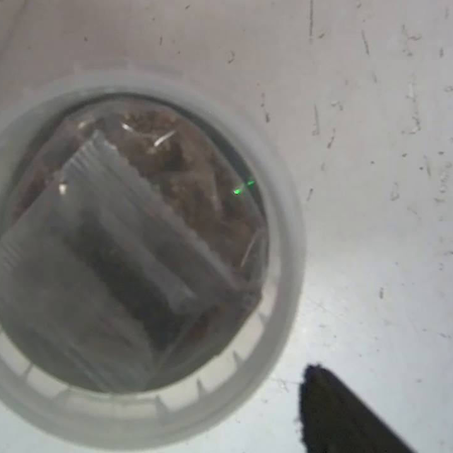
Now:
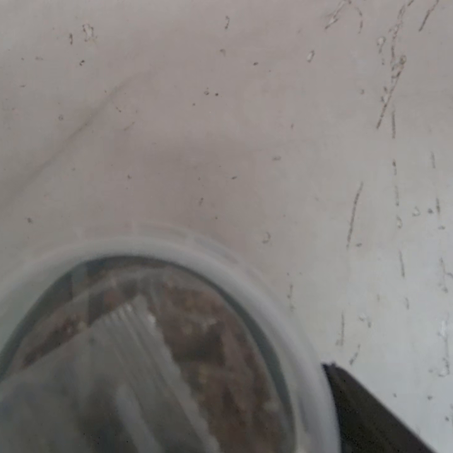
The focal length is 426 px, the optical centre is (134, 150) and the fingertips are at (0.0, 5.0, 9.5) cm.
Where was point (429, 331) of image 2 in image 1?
[398, 97]
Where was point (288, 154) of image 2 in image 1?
out of view
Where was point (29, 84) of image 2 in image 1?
out of view
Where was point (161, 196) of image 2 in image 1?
[121, 47]
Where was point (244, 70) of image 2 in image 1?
out of view
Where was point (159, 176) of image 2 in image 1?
[114, 28]
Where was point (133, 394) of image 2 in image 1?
[115, 216]
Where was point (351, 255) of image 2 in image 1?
[315, 49]
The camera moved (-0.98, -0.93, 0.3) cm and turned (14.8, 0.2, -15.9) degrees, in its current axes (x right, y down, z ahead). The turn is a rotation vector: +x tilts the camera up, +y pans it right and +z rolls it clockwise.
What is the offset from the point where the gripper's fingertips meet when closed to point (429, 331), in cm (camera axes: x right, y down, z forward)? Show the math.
Match in image 1: (398, 97)
Lens distortion: small, but non-square pixels can throw off triangulation
Estimated depth ≈ 12.7 cm
Right of the camera ≈ 8.9 cm
Down from the camera ≈ 5.1 cm
Offset = (right, down, depth) - fingertips = (8.9, 5.1, 12.7) - (0.0, 5.0, 9.5) = (8.9, 0.1, 3.2) cm
Between the fingers? no
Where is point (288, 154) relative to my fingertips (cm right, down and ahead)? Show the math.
Match in image 1: out of view, so can't triangulate
Estimated depth ≈ 13.9 cm
Right of the camera = (x - centre x) × depth / focal length = (288 - 134) × 13.9 / 426 = 5.0 cm
Down from the camera = (y - centre y) × depth / focal length = (154 - 150) × 13.9 / 426 = 0.1 cm
Offset = (right, down, depth) - fingertips = (5.0, 0.1, 13.9) - (0.0, 5.0, 9.5) = (5.0, -4.9, 4.4) cm
Between the fingers? no
